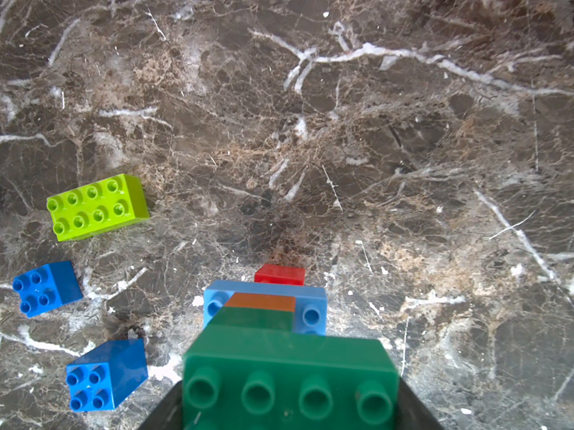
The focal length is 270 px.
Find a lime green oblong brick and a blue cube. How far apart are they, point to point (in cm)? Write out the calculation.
Lime green oblong brick: at (106, 205), depth ≈ 19.7 cm
Blue cube: at (109, 372), depth ≈ 18.3 cm
Offset across the image ≈ 10.8 cm
Depth offset = 19.7 - 18.3 = 1.4 cm
Distance = √(offset across the image² + depth offset²) = √(10.8² + 1.4²) = 10.9 cm
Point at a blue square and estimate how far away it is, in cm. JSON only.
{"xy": [47, 288], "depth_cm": 20.4}
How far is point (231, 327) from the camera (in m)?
0.10
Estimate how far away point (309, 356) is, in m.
0.08
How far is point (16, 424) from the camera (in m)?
0.24
